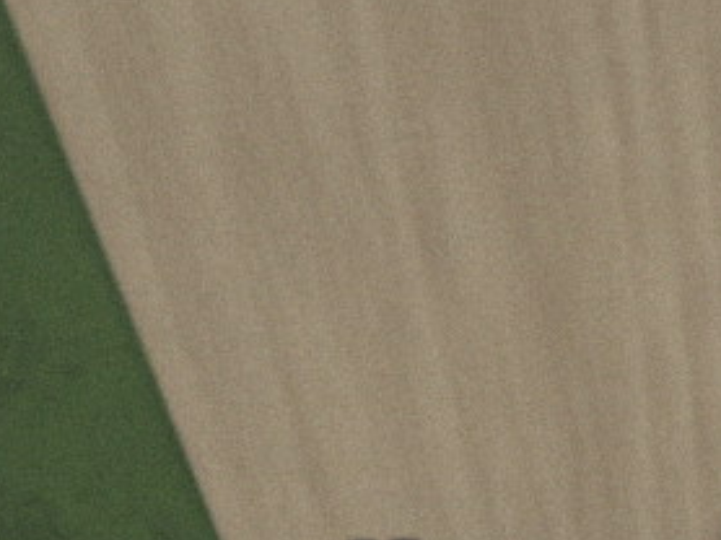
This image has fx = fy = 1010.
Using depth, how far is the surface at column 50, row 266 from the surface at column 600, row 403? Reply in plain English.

Somewhere around 4.3 inches.

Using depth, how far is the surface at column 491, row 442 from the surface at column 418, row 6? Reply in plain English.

Somewhere around 3.6 inches.

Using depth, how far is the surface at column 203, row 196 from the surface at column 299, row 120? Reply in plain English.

Somewhere around 1.0 inches.

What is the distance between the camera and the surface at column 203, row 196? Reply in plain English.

Roughly 7.2 inches from the viewpoint.

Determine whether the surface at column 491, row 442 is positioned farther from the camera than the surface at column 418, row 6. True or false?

True

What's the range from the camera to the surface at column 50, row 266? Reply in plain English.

It's roughly 7.9 inches from the lens.

